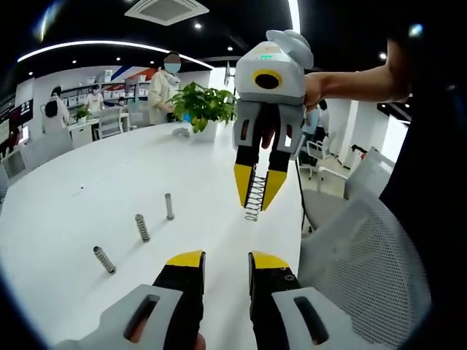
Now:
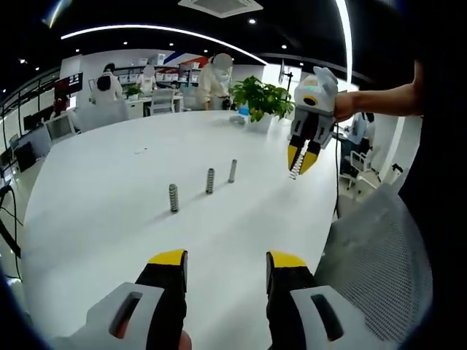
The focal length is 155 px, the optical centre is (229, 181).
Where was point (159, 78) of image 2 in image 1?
[107, 96]
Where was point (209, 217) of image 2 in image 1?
[150, 275]
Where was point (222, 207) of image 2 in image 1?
[163, 258]
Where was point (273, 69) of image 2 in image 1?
[218, 73]
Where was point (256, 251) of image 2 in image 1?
[214, 309]
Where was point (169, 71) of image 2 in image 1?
[117, 88]
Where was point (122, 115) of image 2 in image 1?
[69, 144]
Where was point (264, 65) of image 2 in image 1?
[210, 69]
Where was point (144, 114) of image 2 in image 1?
[94, 138]
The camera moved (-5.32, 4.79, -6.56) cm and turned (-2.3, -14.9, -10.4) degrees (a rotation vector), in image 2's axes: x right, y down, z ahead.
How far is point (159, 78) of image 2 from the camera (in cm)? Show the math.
Match in image 1: (107, 96)
Lens distortion: too large to triangulate
Estimated depth ≈ 393.1 cm
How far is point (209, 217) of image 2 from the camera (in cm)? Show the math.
Match in image 1: (150, 275)
Lens distortion: too large to triangulate
Estimated depth ≈ 27.8 cm
